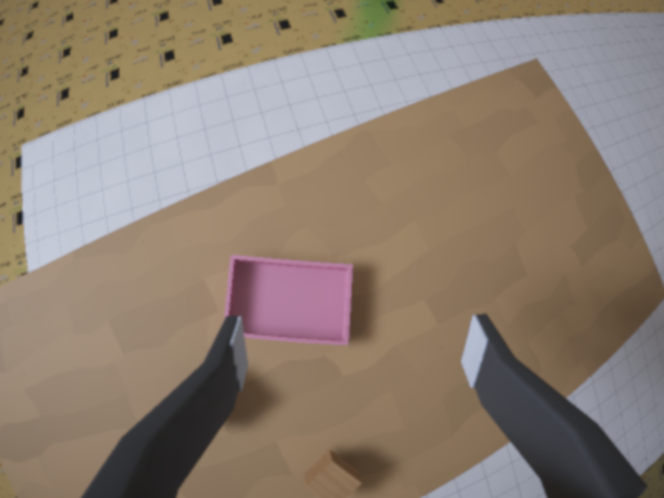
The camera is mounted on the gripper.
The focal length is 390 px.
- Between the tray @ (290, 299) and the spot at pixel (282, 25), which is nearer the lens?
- The nearer to the camera, of the spot at pixel (282, 25) and the tray @ (290, 299), is the tray @ (290, 299).
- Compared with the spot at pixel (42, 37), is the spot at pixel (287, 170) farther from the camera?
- no
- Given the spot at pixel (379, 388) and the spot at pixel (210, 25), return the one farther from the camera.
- Of the spot at pixel (379, 388) and the spot at pixel (210, 25), the one farther from the camera is the spot at pixel (210, 25).
